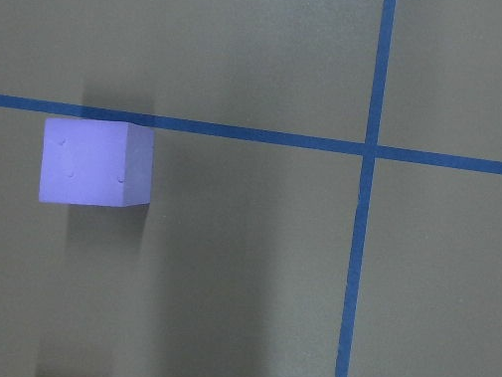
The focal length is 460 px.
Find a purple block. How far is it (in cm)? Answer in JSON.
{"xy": [96, 162], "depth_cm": 32.7}
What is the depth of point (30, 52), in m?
0.39
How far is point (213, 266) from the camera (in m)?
0.38
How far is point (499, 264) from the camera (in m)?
0.37
